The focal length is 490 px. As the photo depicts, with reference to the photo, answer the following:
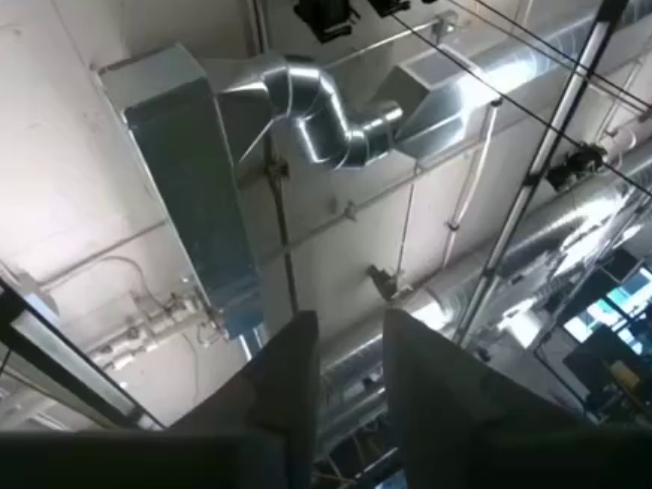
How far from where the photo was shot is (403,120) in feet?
6.819

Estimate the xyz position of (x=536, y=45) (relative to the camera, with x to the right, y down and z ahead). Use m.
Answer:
(0.984, -0.933, 2.301)

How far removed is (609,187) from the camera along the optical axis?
3.569 metres

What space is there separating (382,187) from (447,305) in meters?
1.436

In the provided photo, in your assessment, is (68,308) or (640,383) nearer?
(68,308)

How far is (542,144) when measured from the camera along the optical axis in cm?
301.4

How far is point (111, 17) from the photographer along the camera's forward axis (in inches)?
53.51

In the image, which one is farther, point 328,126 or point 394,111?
point 394,111

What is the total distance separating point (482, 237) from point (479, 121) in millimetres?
1106

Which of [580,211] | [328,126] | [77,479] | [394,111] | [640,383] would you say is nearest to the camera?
[77,479]

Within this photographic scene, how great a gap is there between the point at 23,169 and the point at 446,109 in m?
1.671

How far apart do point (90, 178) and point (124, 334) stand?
0.869 m

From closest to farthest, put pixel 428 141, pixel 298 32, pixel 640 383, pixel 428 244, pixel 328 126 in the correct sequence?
pixel 298 32
pixel 328 126
pixel 428 141
pixel 428 244
pixel 640 383

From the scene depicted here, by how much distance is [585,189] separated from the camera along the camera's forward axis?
359.4 cm

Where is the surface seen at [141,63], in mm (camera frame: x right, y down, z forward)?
(-559, -547, 1440)

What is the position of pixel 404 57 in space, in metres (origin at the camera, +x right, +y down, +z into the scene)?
(0.334, -0.798, 2.082)

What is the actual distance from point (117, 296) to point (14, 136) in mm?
840

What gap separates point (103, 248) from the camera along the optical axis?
1852 mm

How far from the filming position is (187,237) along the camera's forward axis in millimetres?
1774

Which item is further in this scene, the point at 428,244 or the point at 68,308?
the point at 428,244

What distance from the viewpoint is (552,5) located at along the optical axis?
7.473 feet

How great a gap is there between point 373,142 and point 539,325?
328.9 cm

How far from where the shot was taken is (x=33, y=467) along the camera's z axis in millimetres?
33
